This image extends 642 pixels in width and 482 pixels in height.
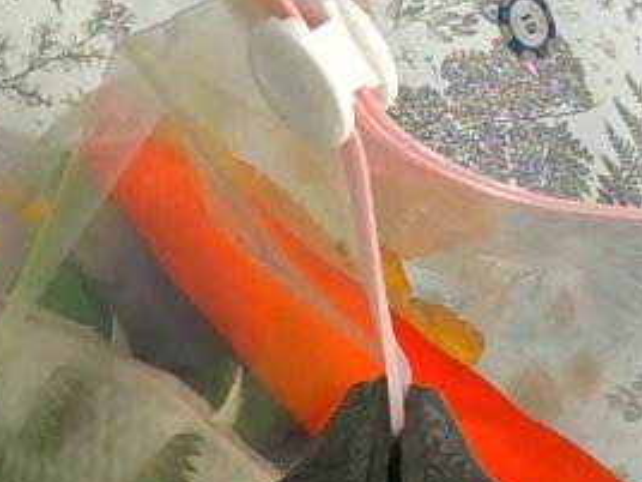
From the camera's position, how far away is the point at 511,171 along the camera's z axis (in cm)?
54.9

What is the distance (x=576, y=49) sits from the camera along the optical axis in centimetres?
58.5

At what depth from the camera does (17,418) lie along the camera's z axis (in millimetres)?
214

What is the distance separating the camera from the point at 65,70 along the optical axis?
16.95 inches

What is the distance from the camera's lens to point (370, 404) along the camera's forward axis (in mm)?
131

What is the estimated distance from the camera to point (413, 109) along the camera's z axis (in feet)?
1.700
